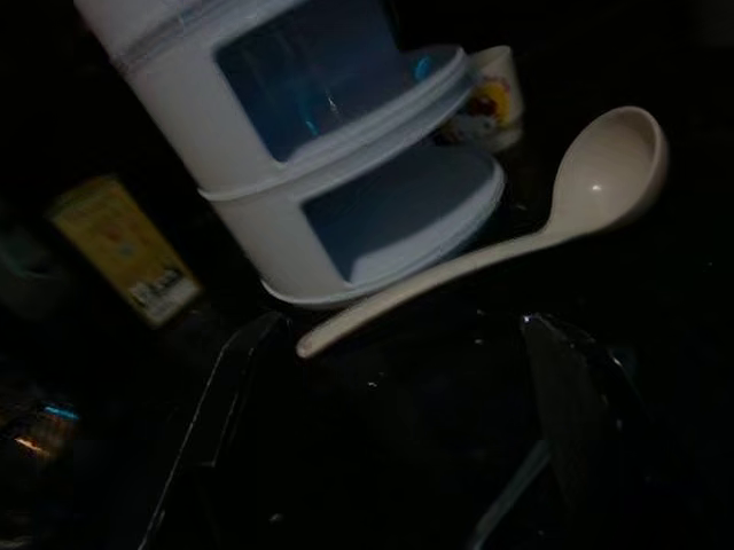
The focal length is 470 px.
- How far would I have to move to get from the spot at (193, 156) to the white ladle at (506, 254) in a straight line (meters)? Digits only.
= 0.209
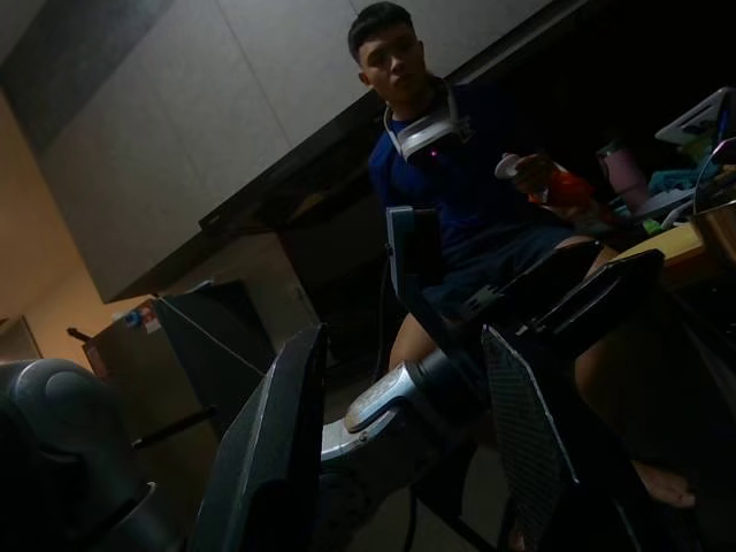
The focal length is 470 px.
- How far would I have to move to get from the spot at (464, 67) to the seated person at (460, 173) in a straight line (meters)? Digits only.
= 0.353
